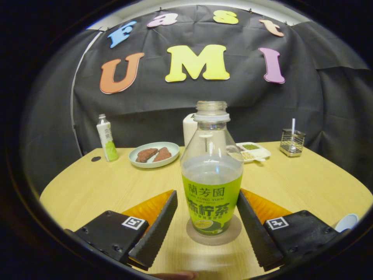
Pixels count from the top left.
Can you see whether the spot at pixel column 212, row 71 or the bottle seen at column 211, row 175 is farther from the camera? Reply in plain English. The spot at pixel column 212, row 71 sits farther back.
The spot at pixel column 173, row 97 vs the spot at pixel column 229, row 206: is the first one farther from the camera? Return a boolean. true
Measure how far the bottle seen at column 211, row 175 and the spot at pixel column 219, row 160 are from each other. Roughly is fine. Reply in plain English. Straight line: 16mm.
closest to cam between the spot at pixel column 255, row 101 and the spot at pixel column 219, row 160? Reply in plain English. I'd say the spot at pixel column 219, row 160.
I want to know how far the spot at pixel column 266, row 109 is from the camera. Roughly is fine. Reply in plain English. The camera is 553mm from the spot at pixel column 266, row 109.
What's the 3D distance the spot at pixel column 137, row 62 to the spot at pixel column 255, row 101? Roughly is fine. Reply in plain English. Somewhere around 706mm.
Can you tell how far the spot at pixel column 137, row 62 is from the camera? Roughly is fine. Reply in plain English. 536mm or so.
